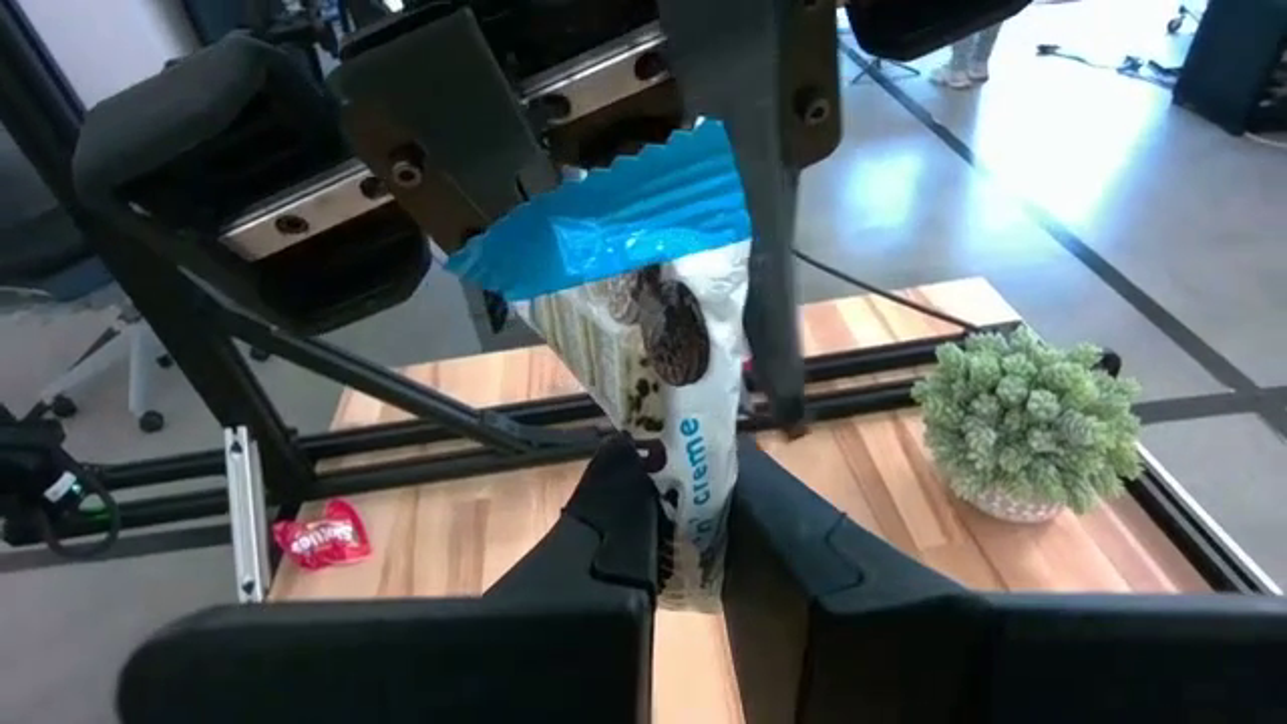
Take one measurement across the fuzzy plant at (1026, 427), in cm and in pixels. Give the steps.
Actual size ≈ 12.2 cm
Edge pixels: (1017, 500), (1038, 338)
Size in pixels = √((1038 − 1017)² + (500 − 338)²) = 163 px
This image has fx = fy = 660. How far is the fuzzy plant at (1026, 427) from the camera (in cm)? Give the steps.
Distance from the camera = focal length × actual size ÷ size in pixels = 660 × 12.2 ÷ 163 = 49.4 cm
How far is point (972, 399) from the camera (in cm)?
47.9
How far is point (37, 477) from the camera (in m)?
0.601
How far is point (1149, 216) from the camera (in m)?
2.402
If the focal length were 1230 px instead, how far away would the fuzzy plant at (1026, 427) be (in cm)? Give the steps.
Distance from the camera = focal length × actual size ÷ size in pixels = 1230 × 12.2 ÷ 163 = 92.1 cm
